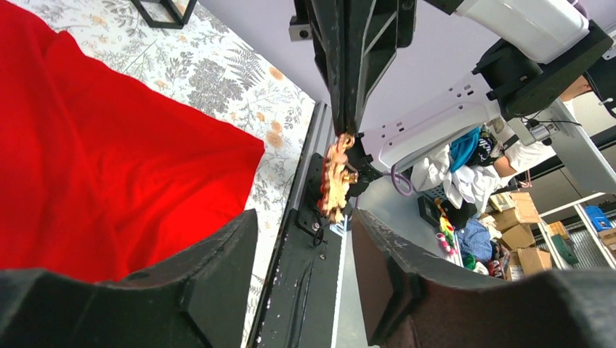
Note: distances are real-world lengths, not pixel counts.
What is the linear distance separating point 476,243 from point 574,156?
56.0 centimetres

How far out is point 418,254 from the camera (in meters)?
0.089

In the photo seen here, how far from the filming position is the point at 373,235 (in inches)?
4.07

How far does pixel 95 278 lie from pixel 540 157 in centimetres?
115.7

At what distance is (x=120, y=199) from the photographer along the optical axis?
1.188 ft

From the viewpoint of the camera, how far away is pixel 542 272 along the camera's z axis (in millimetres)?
33

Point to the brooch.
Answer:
(335,181)

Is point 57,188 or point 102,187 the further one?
point 102,187

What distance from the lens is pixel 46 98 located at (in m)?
0.355

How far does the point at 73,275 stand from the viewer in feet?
0.974

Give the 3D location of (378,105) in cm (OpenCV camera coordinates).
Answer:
(18.1, -18.8, 81.6)

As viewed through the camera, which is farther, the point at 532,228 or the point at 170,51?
the point at 532,228

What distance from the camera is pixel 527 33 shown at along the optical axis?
0.325m

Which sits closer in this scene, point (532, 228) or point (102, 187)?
point (102, 187)

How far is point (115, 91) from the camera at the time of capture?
42.9 cm

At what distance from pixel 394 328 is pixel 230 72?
639mm

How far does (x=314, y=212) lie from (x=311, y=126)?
25.1 centimetres

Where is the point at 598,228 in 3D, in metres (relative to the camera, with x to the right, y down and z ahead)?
(3.159, 0.563, 3.382)
